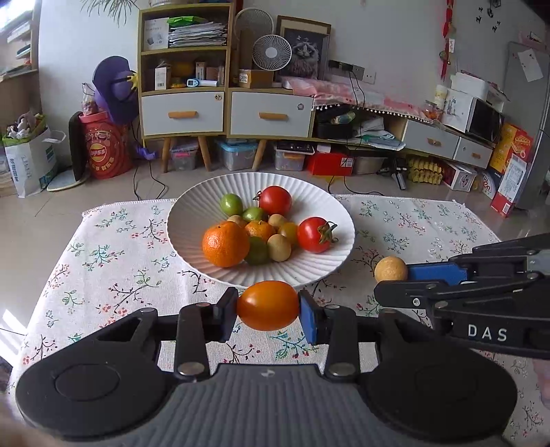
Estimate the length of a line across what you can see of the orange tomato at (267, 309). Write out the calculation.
Real size ≈ 2.8 cm
Edge pixels: (267, 281), (267, 331)
Size in pixels = 331 - 281 = 50 px
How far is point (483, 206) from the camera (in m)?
1.284
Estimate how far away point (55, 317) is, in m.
0.188
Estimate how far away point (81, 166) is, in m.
0.987
